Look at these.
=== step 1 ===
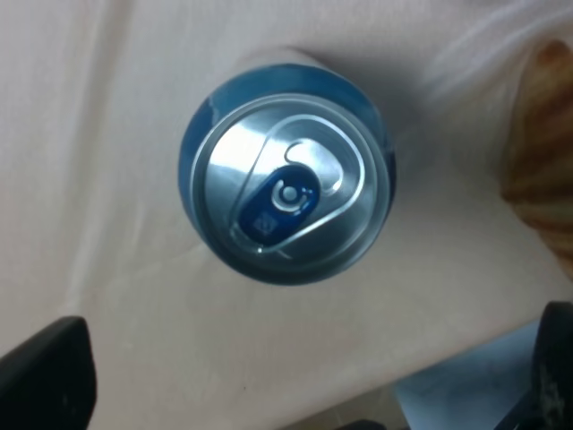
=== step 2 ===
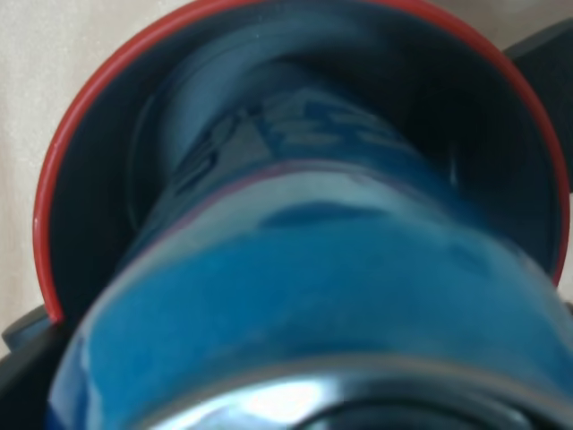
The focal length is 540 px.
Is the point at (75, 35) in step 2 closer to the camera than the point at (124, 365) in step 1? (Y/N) Y
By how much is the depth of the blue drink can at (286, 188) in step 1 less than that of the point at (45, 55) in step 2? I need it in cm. 4.7 centimeters
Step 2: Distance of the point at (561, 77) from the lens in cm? 15.2 centimeters
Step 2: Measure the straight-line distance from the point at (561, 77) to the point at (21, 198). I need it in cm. 19.6 centimeters
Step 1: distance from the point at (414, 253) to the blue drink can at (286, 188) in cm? 20.7 centimeters
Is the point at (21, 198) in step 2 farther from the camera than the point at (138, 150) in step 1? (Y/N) N
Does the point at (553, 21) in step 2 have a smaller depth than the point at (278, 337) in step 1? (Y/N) Y
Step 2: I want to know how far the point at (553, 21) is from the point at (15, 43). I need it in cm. 19.7 centimeters
